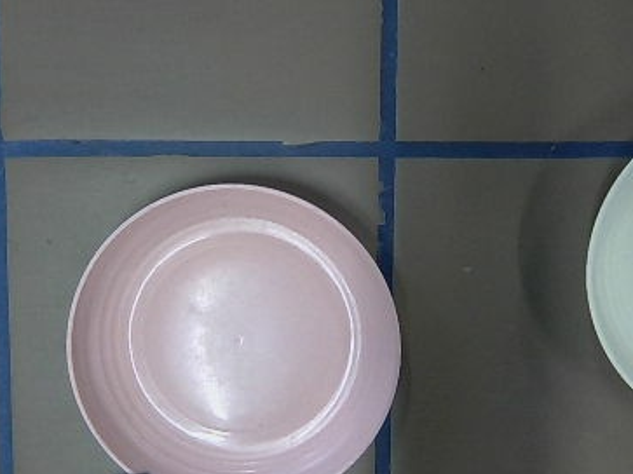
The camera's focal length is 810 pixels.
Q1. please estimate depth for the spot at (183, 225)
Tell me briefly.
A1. Somewhere near 505 millimeters.

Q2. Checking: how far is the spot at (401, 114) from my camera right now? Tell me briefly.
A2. Around 496 millimeters.

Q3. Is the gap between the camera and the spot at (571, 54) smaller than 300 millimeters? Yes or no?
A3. No

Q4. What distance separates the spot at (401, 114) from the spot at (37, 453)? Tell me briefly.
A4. Around 322 millimeters, point to point.

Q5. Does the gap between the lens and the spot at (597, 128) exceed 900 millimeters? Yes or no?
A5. No

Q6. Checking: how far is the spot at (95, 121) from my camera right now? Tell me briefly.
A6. 504 millimeters, roughly.

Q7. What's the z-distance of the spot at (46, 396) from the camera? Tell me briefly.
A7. Roughly 531 millimeters from the viewpoint.

